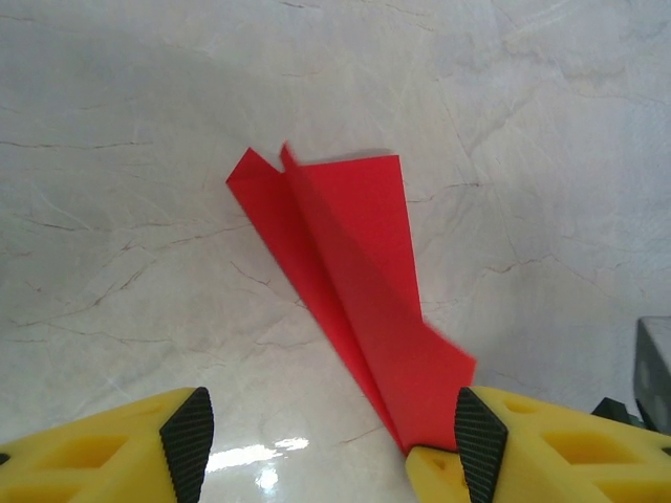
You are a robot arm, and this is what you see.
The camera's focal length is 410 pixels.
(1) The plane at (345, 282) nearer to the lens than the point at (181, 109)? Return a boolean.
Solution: False
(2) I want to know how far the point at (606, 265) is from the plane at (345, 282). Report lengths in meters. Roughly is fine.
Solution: 0.24 m
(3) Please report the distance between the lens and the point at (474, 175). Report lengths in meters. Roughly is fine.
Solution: 0.22 m
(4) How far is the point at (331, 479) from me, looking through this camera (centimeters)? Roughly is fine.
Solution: 17 cm
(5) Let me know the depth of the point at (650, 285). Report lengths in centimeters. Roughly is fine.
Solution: 35 cm
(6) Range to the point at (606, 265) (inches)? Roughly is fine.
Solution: 12 in
